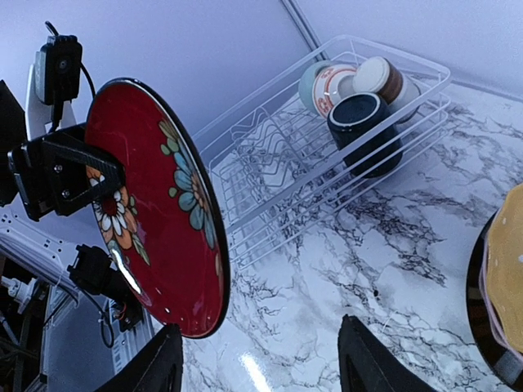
If you want to line up with the dark red floral plate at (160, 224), is it a left or a right move?

Left

Please estimate how far the dark red floral plate lies ahead of the gripper tips along its pointing axis. (Unit: inches)

2.8 inches

